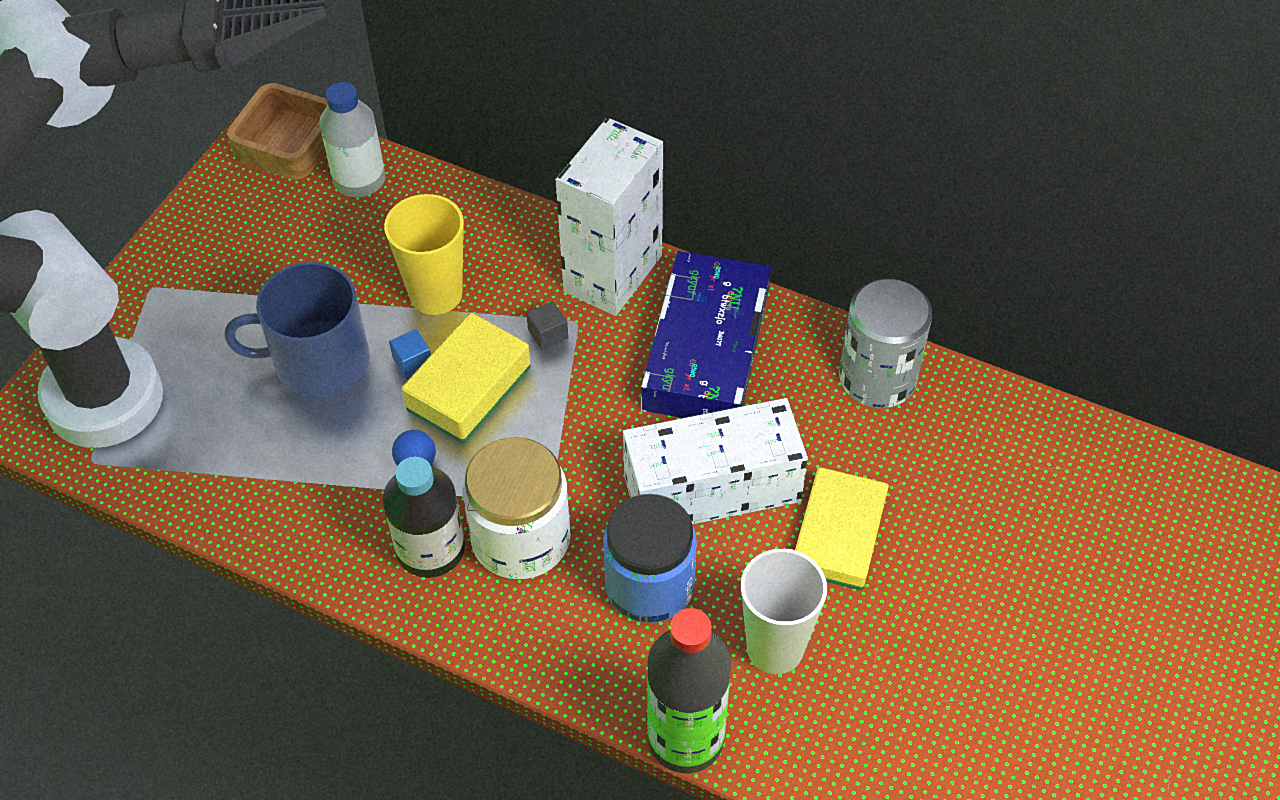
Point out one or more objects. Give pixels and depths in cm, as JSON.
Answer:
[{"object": "box", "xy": [610, 215], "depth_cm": 150.7}, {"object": "can", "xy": [884, 342], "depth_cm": 147.8}]

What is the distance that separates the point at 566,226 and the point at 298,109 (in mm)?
397

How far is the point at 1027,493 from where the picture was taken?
1512mm

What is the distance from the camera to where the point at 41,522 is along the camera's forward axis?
2.45 meters

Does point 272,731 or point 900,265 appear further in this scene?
point 272,731

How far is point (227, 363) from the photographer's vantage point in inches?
62.95

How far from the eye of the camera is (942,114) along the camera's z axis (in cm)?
168.0

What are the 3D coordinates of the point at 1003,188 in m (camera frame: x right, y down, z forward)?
(0.376, -0.219, 1.720)

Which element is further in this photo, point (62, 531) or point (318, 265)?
point (62, 531)

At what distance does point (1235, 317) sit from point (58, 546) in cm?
165.3

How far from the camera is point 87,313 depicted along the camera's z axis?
1.42 meters

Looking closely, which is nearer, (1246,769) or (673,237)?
(1246,769)

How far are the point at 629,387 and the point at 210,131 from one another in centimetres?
157.0

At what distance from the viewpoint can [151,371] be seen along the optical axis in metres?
1.55

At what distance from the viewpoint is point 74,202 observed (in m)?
2.80

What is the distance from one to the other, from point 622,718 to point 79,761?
1.15m

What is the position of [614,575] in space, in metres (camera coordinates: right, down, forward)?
(-0.021, 0.147, 1.392)

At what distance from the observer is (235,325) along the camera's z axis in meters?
1.53
